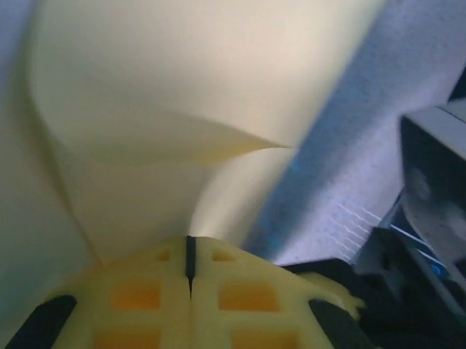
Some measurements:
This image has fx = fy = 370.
In your own frame, how far and which ways do you need to move to touch the paper at pixel (214, 38)? (Unit: centimeters) Round it. Number only. Positive means left and up and forward.
Answer:
[+0, +5, +0]
